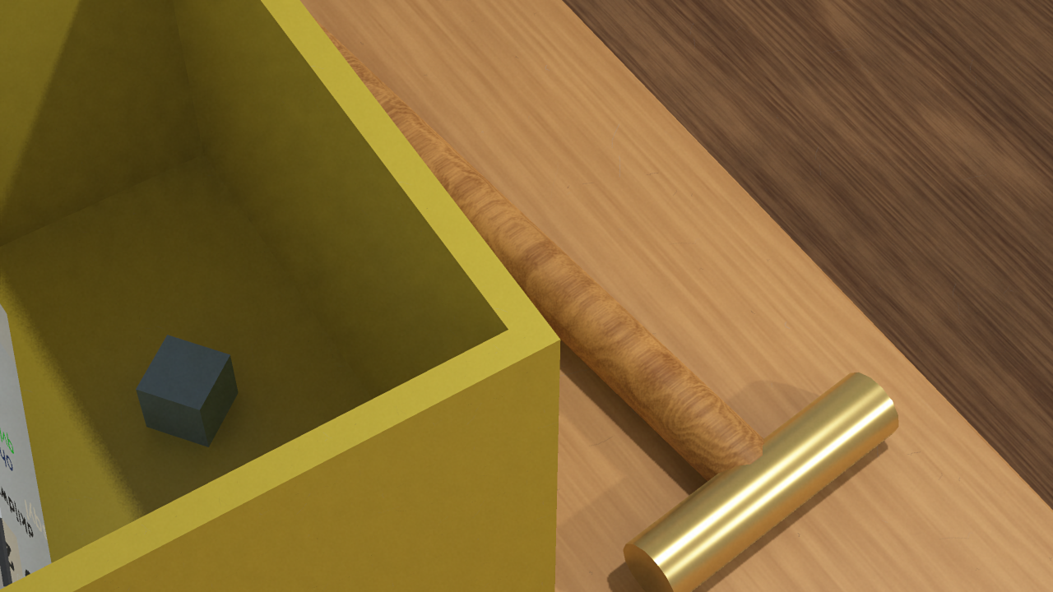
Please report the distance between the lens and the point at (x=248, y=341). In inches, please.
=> 30.7 inches or so.
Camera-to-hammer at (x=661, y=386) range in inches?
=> Its depth is about 29.2 inches.
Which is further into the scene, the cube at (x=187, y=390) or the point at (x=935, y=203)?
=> The point at (x=935, y=203) is the farther one.
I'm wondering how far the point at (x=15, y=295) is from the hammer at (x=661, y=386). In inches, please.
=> Estimated: 10.0 inches.
